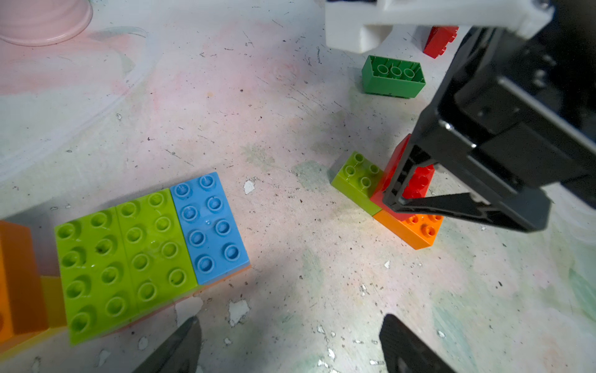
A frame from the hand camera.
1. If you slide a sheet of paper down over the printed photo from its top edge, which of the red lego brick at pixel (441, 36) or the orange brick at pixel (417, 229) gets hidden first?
the red lego brick
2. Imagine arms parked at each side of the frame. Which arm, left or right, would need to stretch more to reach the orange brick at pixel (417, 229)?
left
